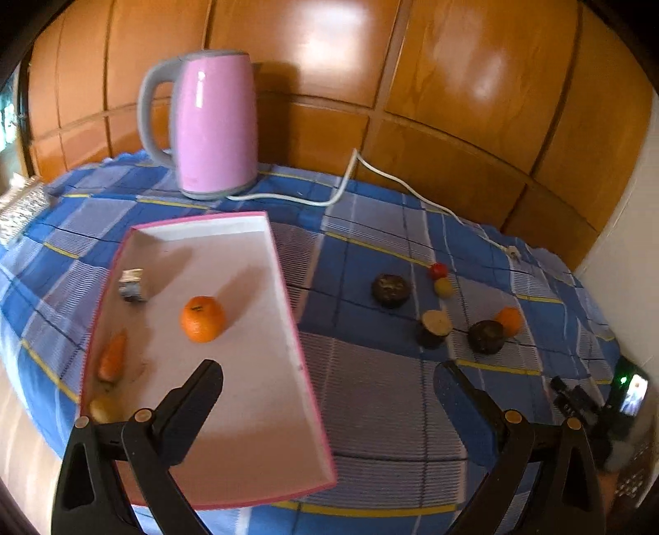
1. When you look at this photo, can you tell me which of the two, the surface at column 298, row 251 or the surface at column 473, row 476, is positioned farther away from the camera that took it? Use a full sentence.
In this photo, of the surface at column 298, row 251 and the surface at column 473, row 476, the more distant one is the surface at column 298, row 251.
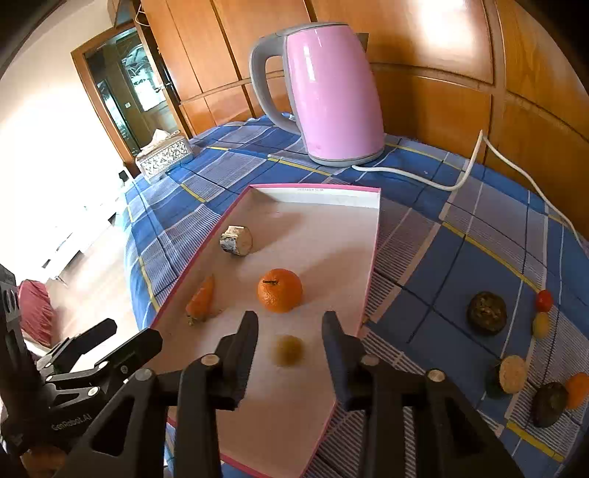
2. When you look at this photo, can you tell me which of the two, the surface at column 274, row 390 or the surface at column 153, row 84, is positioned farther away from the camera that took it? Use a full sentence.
In this photo, of the surface at column 274, row 390 and the surface at column 153, row 84, the more distant one is the surface at column 153, row 84.
